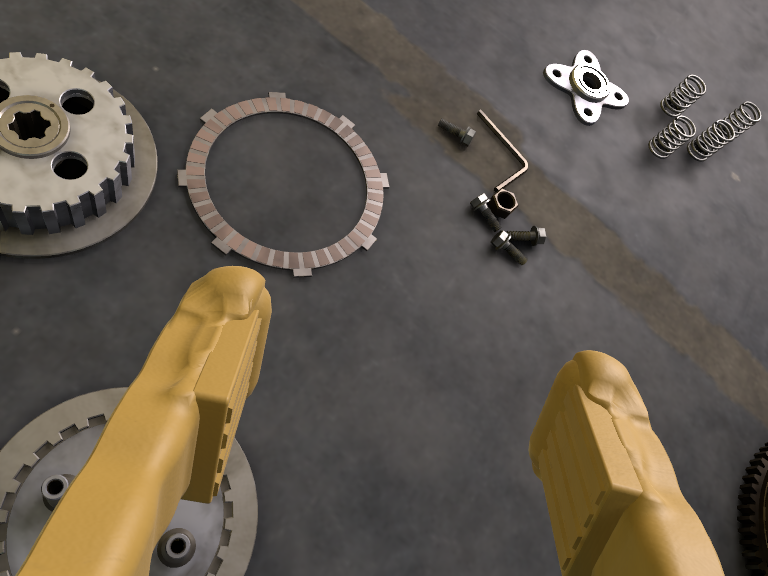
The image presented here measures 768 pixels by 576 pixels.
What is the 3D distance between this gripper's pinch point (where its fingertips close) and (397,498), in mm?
194

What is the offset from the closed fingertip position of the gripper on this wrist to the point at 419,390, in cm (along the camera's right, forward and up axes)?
(1.4, 20.0, -3.6)

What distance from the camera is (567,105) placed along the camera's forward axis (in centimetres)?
45.6

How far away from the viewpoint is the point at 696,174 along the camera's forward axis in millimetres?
470

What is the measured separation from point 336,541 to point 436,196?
0.205 m

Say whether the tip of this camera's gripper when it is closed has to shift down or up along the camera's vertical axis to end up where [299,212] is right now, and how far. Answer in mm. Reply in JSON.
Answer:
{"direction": "up", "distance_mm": 60}

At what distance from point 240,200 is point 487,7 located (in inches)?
10.08

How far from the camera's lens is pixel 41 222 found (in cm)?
29.7

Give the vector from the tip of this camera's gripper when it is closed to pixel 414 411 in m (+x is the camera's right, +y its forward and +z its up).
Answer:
(0.011, 0.195, -0.046)

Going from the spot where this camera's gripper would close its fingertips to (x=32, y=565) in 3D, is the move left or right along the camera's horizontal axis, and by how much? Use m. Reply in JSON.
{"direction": "left", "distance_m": 0.041}

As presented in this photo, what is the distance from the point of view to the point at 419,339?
1.137 ft

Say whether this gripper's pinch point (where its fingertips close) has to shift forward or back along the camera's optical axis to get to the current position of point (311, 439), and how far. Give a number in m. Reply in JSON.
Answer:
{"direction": "forward", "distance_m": 0.173}

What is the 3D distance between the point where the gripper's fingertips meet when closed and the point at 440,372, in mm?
212

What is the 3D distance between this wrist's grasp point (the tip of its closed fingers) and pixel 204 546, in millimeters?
186

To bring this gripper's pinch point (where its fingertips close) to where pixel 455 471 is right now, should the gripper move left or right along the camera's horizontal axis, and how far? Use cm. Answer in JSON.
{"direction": "right", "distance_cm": 3.2}

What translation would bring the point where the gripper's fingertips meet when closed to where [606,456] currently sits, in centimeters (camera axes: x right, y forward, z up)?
(3.3, -2.9, -1.0)

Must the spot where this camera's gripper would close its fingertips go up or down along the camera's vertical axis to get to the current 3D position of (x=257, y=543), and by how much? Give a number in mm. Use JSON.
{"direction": "down", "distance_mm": 96}

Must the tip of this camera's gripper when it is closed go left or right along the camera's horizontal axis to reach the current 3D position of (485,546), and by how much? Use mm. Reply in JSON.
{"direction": "right", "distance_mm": 46}

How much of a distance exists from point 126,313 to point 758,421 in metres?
0.378

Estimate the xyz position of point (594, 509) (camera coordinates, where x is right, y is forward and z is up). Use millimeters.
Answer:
(34, 102, -36)
